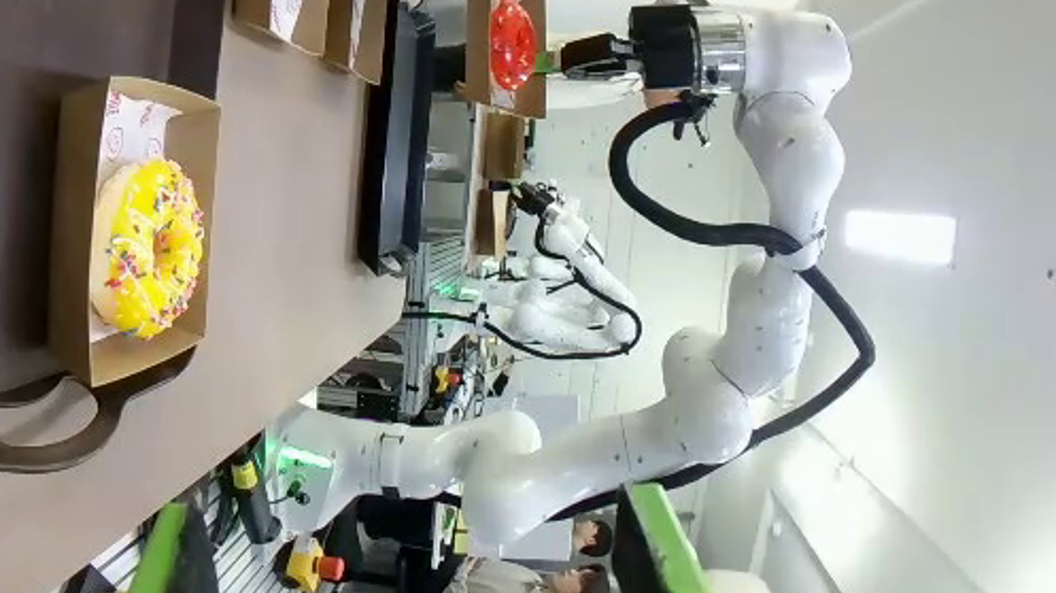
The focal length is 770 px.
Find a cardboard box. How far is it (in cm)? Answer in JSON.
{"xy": [117, 358], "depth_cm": 38.5}
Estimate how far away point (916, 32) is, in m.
3.01
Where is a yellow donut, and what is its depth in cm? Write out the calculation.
Location: (145, 226)
Edge pixels: (140, 337), (154, 161)
Size in the image = √((154 - 140)² + (337 - 161)²) = 177 px
Physical size ≈ 9.3 cm
Distance = focal length × physical size / size in the image = 770 × 9.3 / 177 = 40.5 cm
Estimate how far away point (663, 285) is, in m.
4.89
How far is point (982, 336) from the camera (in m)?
2.33
